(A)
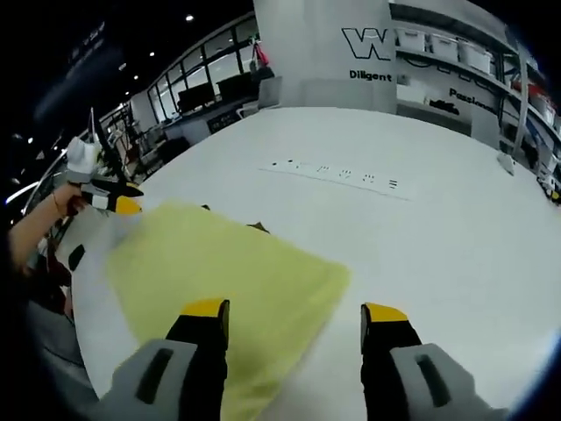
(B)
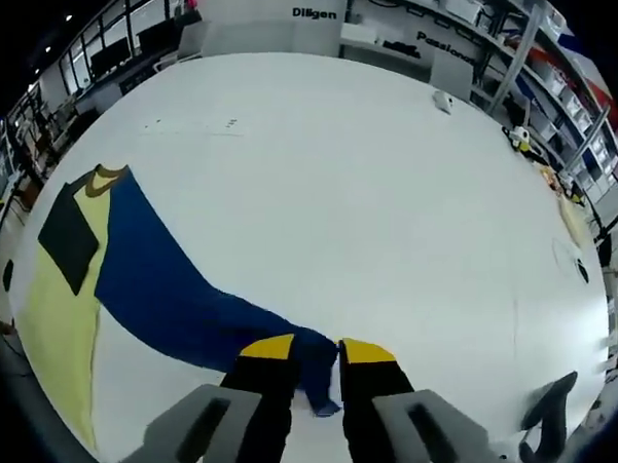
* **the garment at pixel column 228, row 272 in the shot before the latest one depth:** 191 millimetres.
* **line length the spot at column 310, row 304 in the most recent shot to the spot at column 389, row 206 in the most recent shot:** 150 millimetres.
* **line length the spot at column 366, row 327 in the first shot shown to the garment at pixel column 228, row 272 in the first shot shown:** 158 millimetres.
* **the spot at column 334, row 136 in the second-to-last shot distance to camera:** 441 millimetres.
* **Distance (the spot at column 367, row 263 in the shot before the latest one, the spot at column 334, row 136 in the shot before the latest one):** 374 millimetres.
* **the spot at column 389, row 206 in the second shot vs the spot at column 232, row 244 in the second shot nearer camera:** The spot at column 232, row 244 in the second shot.
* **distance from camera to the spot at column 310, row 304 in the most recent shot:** 185 millimetres.
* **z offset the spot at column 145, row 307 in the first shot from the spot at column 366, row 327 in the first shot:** 89 millimetres.
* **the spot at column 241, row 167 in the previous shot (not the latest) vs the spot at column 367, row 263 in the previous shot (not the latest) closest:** The spot at column 367, row 263 in the previous shot (not the latest).
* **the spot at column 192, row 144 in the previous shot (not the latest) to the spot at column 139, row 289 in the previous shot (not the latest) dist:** 2364 millimetres.
